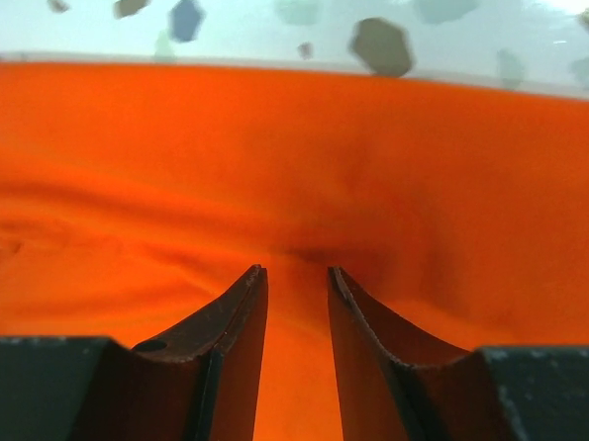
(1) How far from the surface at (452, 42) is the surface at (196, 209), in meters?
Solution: Somewhere around 0.112 m.
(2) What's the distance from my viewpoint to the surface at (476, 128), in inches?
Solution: Close to 4.5 in.
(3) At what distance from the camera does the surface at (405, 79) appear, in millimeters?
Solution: It's roughly 122 mm from the lens.
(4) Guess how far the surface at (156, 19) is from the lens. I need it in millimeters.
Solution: I'd say 143 mm.
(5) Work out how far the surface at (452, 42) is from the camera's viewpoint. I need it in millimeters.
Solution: Approximately 114 mm.
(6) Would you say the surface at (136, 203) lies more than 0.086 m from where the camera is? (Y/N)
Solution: Y
